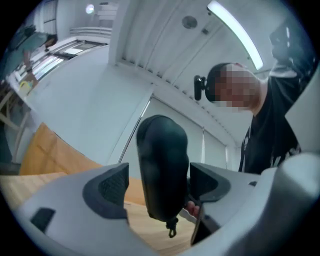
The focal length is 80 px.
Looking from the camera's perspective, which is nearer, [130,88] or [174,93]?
[130,88]

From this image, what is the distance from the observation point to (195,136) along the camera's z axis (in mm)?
1782

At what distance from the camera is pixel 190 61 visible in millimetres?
1119

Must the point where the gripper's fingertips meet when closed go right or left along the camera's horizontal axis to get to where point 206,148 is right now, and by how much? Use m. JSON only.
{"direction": "right", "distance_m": 1.260}

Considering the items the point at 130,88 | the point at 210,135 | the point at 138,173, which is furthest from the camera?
the point at 210,135

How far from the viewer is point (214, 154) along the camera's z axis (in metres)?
1.976

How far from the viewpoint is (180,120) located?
173.6 cm

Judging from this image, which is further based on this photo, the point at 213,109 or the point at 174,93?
the point at 213,109

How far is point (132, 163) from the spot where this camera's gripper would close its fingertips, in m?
0.968

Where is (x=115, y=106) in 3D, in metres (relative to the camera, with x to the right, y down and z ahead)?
(-0.626, -0.286, 0.944)

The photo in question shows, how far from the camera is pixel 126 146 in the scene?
95.2 centimetres

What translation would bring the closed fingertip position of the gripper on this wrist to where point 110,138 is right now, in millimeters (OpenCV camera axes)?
(-577, 79, 655)

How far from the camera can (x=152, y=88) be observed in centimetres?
146.6

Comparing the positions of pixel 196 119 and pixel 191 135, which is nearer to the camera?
pixel 191 135

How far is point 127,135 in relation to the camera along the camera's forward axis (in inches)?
34.19

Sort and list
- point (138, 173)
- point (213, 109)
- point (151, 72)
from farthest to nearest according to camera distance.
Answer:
point (213, 109), point (151, 72), point (138, 173)

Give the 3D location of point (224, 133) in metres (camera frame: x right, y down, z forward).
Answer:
(2.393, 0.228, 2.316)

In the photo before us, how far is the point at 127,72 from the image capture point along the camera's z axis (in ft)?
4.286

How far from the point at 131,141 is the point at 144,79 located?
4.254ft

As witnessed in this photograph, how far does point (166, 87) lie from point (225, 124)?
7.985ft

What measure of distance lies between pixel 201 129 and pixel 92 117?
2424 mm

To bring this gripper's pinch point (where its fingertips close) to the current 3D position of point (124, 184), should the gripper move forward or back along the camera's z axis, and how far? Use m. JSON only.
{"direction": "back", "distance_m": 0.043}

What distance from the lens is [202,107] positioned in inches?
77.68

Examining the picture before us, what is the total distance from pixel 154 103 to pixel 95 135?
121.6 centimetres

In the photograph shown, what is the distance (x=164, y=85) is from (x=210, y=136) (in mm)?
2093

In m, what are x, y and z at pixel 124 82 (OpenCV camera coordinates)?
(-0.652, -0.818, 1.177)

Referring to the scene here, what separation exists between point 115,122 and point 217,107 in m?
2.425
